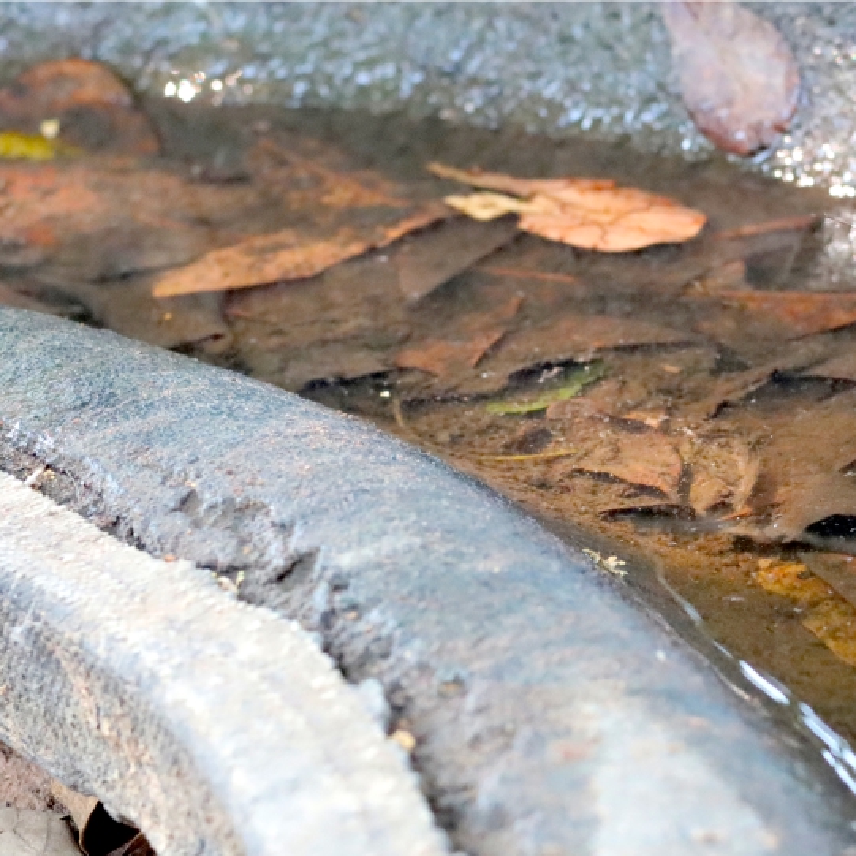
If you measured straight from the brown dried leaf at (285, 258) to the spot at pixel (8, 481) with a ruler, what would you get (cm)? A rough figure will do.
It comes to 16 centimeters.
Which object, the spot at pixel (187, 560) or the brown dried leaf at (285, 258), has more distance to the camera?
the brown dried leaf at (285, 258)
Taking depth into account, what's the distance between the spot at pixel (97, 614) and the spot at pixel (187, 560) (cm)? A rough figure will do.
Just about 2 centimeters.
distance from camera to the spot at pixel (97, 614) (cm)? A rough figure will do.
Looks like 31 centimeters.
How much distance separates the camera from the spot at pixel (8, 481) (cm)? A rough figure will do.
It's roughly 34 centimeters from the lens.
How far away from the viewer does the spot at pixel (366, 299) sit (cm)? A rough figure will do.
It's roughly 47 centimeters from the lens.
